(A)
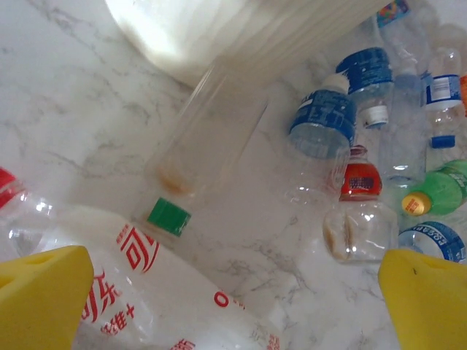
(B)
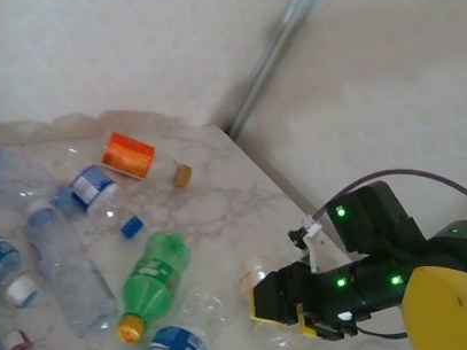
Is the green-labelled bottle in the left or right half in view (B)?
left
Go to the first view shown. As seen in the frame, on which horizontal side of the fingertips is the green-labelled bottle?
right
